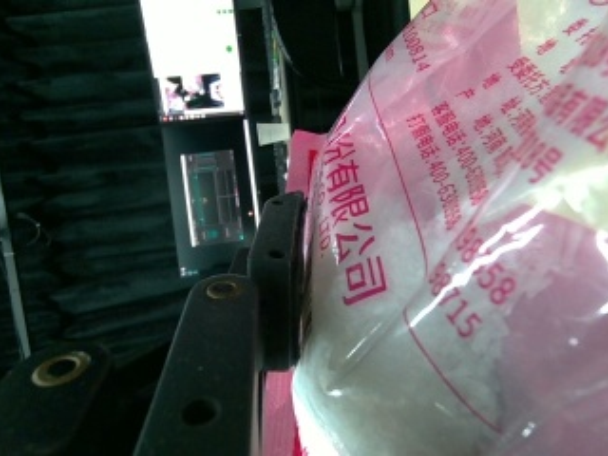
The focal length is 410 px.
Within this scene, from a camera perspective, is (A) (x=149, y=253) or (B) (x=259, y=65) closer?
(B) (x=259, y=65)

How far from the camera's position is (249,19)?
1.813 m

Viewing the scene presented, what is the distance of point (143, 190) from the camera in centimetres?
217.4

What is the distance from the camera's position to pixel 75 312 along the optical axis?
2.250 meters

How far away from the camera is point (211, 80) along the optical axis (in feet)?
5.863

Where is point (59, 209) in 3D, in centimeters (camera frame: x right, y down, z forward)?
(-127.0, -9.4, 220.1)

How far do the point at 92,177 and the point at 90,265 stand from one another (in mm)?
459

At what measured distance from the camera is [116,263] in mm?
2216

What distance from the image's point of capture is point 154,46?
1774 millimetres

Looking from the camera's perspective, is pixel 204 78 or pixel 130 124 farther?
pixel 130 124

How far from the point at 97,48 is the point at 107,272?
1.147m

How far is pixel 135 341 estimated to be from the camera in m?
2.258

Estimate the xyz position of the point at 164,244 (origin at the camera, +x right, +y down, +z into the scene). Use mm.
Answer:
(-729, 85, 2199)

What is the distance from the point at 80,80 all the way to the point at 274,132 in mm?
1304

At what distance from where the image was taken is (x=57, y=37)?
212.2 cm

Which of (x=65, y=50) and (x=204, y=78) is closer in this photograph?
(x=204, y=78)

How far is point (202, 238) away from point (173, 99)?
24.08 inches
